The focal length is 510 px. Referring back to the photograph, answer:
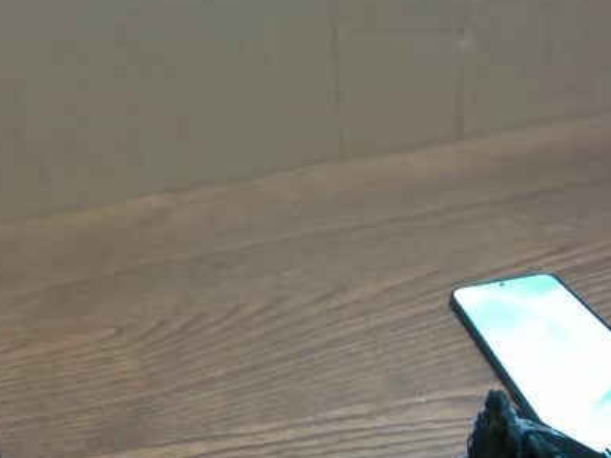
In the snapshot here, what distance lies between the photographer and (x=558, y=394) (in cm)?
29.2

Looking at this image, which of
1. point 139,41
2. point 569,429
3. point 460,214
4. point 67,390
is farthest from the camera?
point 139,41

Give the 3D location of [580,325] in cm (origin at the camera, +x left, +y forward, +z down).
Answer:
(-16.9, 33.6, 6.1)

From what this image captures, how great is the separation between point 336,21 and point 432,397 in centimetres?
41.9

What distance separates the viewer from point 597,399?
11.28 inches

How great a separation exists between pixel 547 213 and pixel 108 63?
46.1 cm

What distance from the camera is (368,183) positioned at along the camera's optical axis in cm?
57.0

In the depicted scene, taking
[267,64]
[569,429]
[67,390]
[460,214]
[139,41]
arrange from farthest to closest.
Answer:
[267,64]
[139,41]
[460,214]
[67,390]
[569,429]

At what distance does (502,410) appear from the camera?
3.78 inches

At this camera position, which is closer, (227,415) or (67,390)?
(227,415)

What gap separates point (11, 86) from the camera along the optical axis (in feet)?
1.718

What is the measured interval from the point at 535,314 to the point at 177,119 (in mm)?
416

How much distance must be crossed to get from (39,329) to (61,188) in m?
0.242

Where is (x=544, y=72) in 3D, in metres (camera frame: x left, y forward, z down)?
(-0.278, 0.643, -0.184)

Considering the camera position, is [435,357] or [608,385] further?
[435,357]

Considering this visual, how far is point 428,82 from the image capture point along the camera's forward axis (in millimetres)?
619

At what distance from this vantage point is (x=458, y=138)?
2.150 ft

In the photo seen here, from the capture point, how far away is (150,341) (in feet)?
1.211

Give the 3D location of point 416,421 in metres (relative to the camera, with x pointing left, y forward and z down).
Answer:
(-0.061, 0.292, 0.109)

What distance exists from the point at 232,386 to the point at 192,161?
34.4 cm

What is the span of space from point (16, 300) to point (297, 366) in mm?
277

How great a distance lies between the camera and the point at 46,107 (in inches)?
21.29

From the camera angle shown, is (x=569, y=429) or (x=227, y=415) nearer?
(x=569, y=429)
